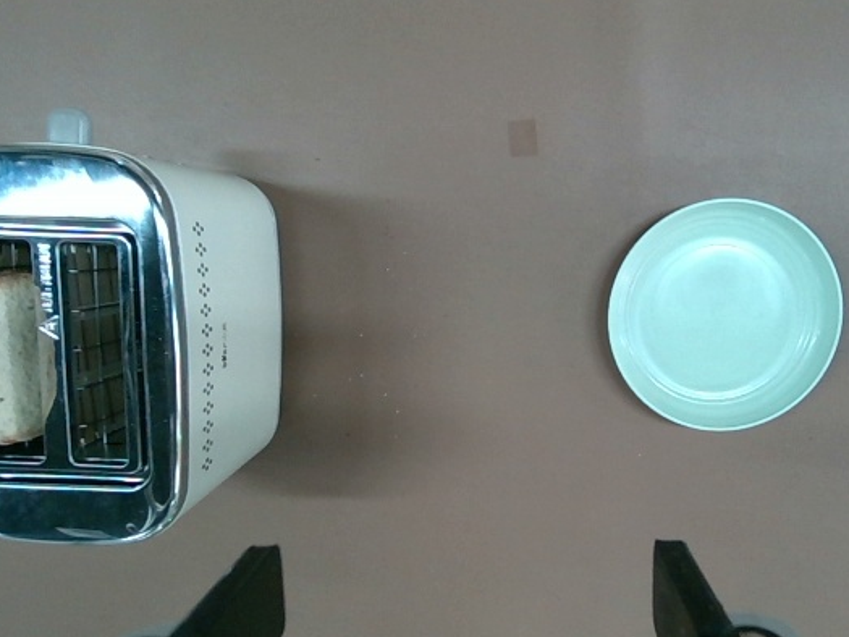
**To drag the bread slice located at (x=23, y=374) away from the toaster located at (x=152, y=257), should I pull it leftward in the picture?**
yes

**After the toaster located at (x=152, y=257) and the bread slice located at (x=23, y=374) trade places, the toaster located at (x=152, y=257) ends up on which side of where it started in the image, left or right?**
left

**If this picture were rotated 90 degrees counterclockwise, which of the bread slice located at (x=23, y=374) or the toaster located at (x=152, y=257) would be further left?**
the toaster

